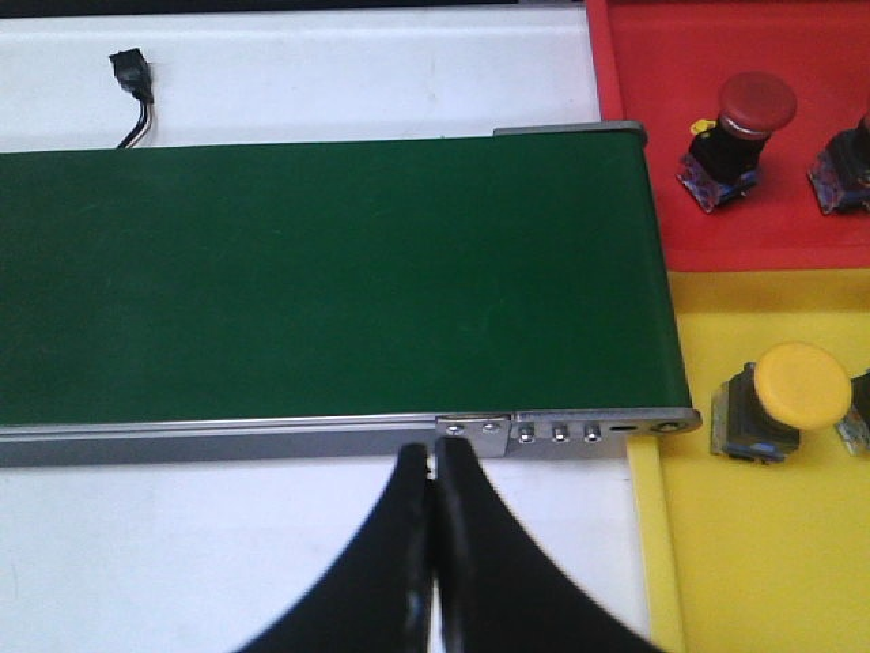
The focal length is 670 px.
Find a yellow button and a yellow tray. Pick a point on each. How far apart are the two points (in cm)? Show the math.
Yellow button: pixel (787, 397), depth ≈ 27.9 cm
Yellow tray: pixel (707, 573), depth ≈ 31.9 cm
Difference across the image ≈ 9.0 cm
Depth difference = 31.9 − 27.9 = 4.0 cm
Straight-line distance = √(difference across the image² + depth difference²) = √(9.0² + 4.0²) = 9.8 cm
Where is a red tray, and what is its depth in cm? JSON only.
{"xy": [653, 82], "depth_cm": 44.9}
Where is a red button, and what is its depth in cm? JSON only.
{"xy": [741, 121], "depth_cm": 34.2}
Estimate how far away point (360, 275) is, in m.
0.318
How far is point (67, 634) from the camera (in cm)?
32.0
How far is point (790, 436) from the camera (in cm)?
30.3
